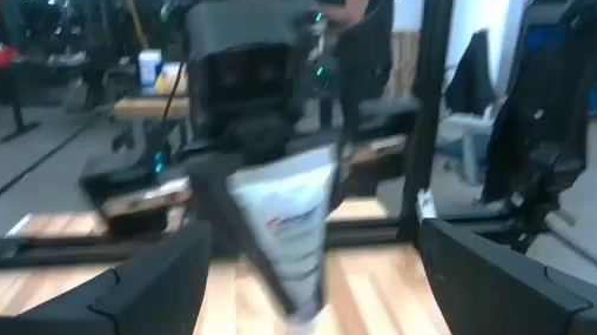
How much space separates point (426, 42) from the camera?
0.582 m

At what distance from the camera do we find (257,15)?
0.177 meters

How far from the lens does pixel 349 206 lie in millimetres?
825

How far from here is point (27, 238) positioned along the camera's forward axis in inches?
26.81

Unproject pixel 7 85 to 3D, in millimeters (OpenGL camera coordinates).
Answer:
(-3237, 916, -4071)

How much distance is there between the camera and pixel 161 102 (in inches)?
72.70

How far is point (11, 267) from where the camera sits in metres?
0.623

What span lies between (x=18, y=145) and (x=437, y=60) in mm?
4464

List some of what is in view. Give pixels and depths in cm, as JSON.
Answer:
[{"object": "tube", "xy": [293, 229], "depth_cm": 13.7}]

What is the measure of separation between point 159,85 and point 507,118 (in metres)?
1.736

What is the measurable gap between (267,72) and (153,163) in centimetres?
7.6

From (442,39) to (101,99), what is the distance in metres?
4.555

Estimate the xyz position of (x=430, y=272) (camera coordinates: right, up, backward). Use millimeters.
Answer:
(35, -28, -102)

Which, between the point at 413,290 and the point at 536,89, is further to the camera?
the point at 536,89

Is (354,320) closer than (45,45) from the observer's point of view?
Yes

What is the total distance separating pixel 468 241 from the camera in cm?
8.9

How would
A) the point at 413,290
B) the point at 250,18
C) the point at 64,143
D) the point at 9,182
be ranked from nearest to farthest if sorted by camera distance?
the point at 250,18 < the point at 413,290 < the point at 9,182 < the point at 64,143

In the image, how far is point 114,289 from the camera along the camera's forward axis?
0.064m
